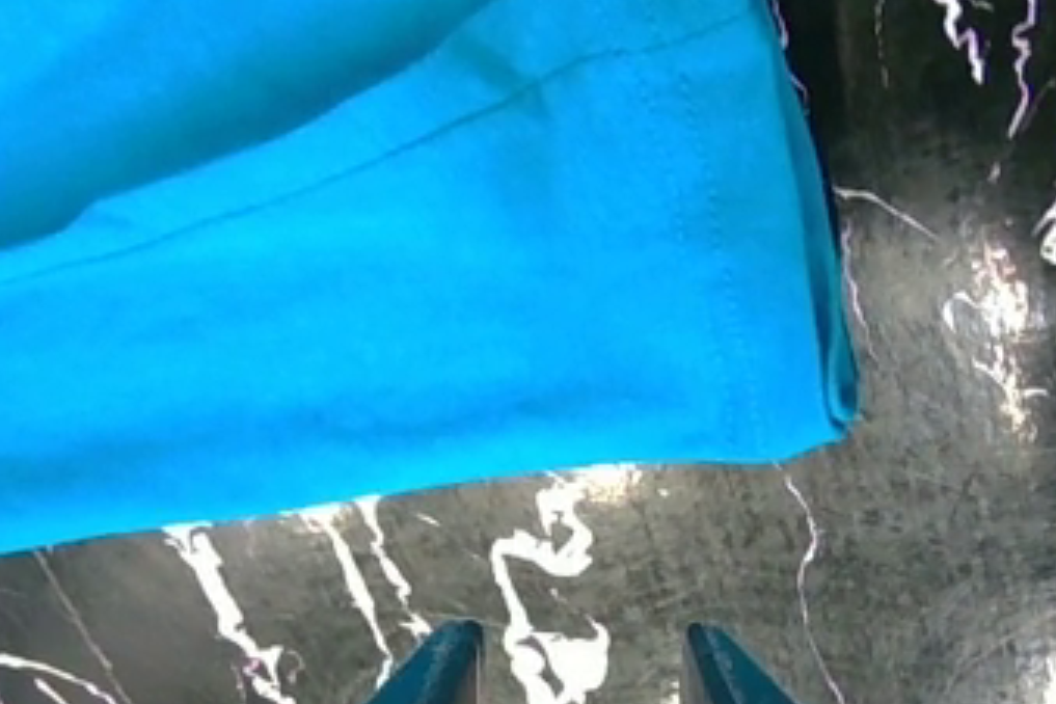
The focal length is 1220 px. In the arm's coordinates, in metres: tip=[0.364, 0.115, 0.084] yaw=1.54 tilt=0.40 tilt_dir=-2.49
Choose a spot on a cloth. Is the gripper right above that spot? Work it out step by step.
Cloth: at (119, 132)
Going straight down, the gripper lands at: (682, 406)
Offset right in the image: about -0.096 m
Offset up in the image: about 0.040 m
Image right, in the arm's axes = (cos(yaw), sin(yaw)) = (cos(1.54), sin(1.54)) = (0.031, 1.000)
Image up, in the arm's axes = (-sin(yaw), cos(yaw)) = (-1.000, 0.031)
Move = offset right * image right + offset up * image up = -0.096 * (0.031, 1.000) + 0.040 * (-1.000, 0.031) = (-0.043, -0.095) m
New position = tip + move = (0.364, 0.115) + (-0.043, -0.095) = (0.321, 0.020) m
Distance to move = sqrt((-0.043)^2 + (-0.095)^2) = 0.104 m
Lined up (within 0.02 m)? 0.104 >= 0.02, so no
